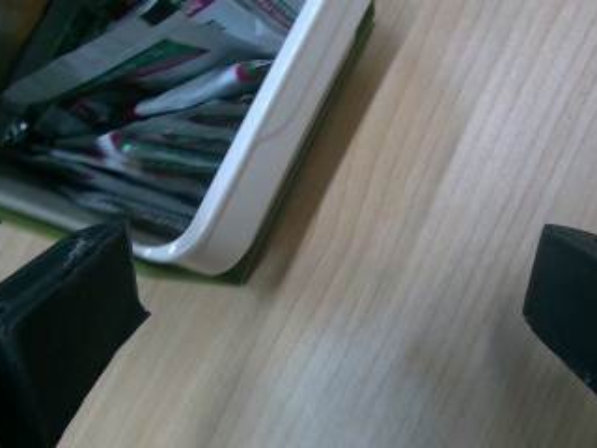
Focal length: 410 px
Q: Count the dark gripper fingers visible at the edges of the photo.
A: There are two dark gripper fingers.
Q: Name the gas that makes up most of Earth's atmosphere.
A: Nitrogen
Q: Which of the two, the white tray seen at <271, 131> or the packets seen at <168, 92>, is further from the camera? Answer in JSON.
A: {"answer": "packets"}
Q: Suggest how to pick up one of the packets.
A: Pinch a single packet gently by its edge and lift it straight up so the others stay in place.
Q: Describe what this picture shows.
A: A white-rimmed container filled with shiny packets sits on a light wood-grain surface, with two dark gripper fingers at the left and right edges.
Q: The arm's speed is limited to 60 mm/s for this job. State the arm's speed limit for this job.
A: 60 mm/s
